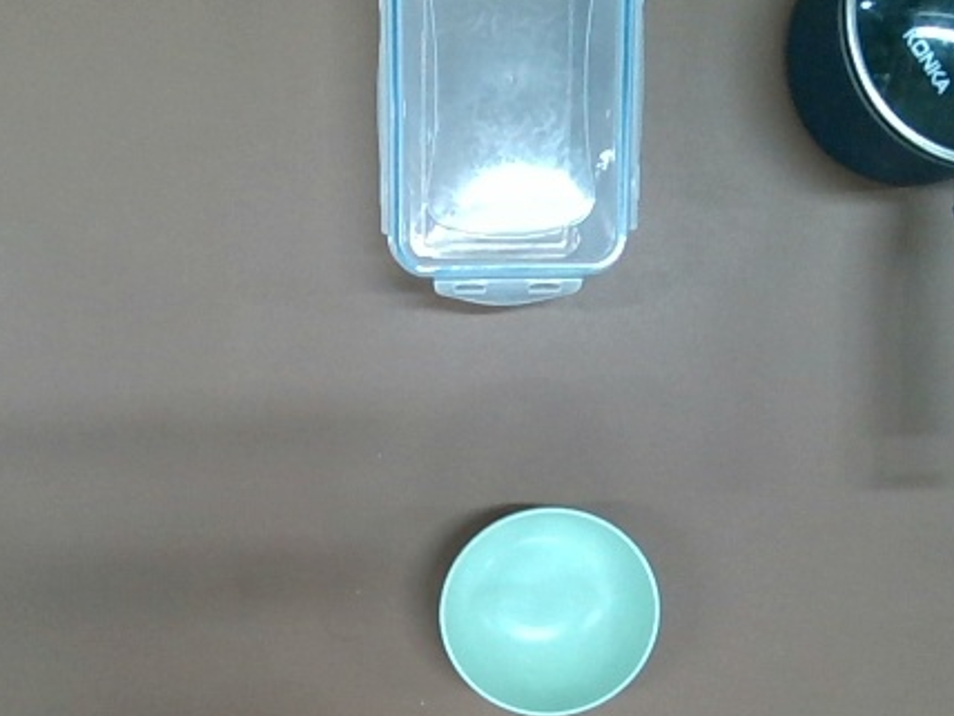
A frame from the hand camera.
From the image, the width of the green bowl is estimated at 13.8 centimetres.
